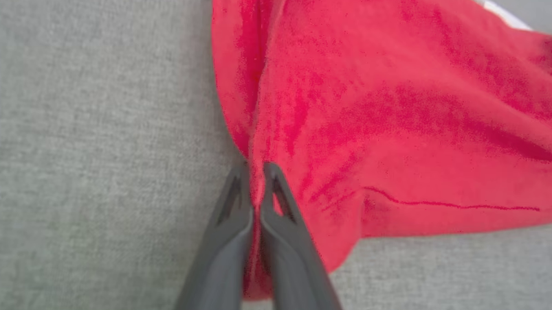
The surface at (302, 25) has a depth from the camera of 161 mm.
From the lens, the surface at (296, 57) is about 149 mm away.
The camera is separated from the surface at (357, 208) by 129 mm.
